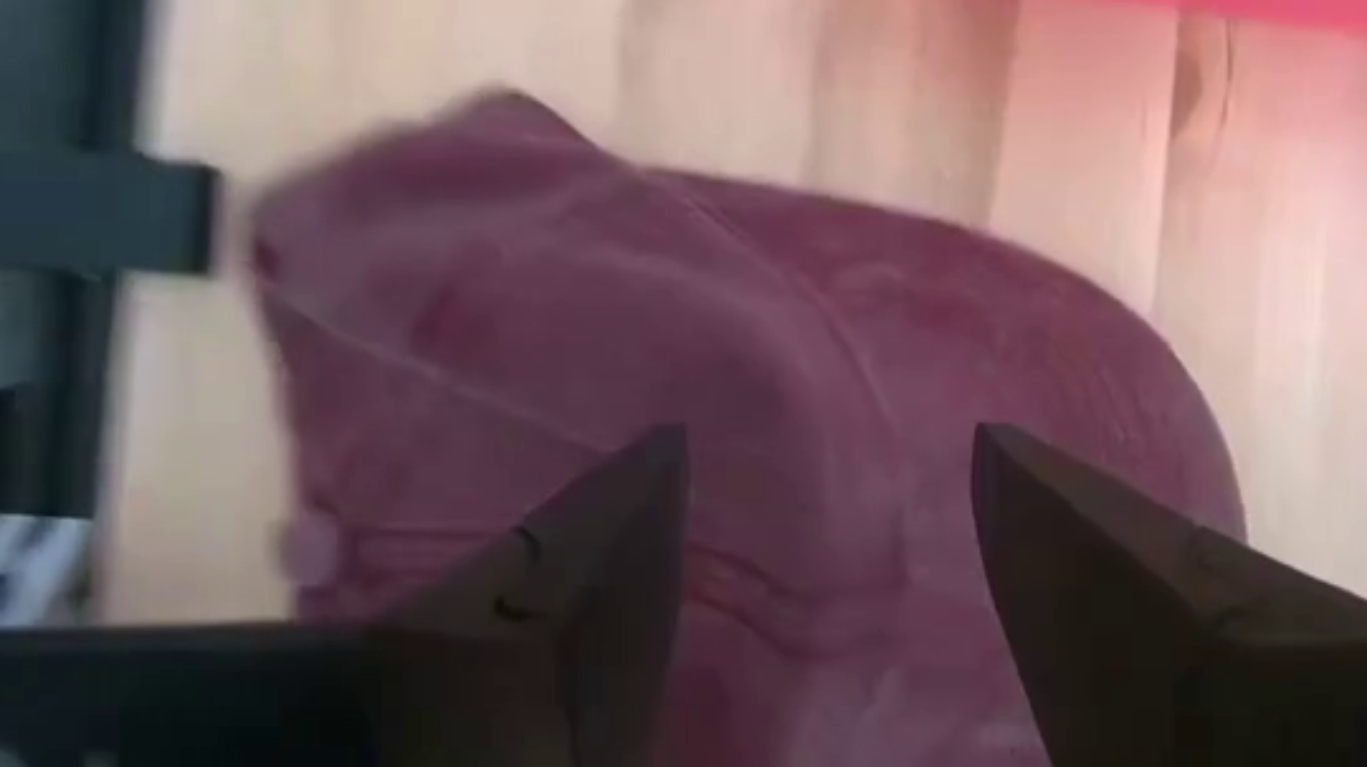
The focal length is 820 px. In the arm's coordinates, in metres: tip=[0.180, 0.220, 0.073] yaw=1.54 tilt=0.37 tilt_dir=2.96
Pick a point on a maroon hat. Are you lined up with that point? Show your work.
Maroon hat: at (768, 386)
Where the gripper would land: (798, 406)
Error right in the image ≈ -0.006 m
Error up in the image ≈ 0.004 m
Image right, in the arm's axes = (cos(yaw), sin(yaw)) = (cos(1.54), sin(1.54)) = (0.031, 1.000)
Image up, in the arm's axes = (-sin(yaw), cos(yaw)) = (-1.000, 0.031)
Move = error right · image right + error up · image up = -0.006 · (0.031, 1.000) + 0.004 · (-1.000, 0.031) = (-0.004, -0.006) m
New position = tip + move = (0.180, 0.220) + (-0.004, -0.006) = (0.176, 0.214) m
Distance to move = √((-0.004)² + (-0.006)²) = 0.007 m
Lined up (within 0.02 m)? 0.007 < 0.02, so yes
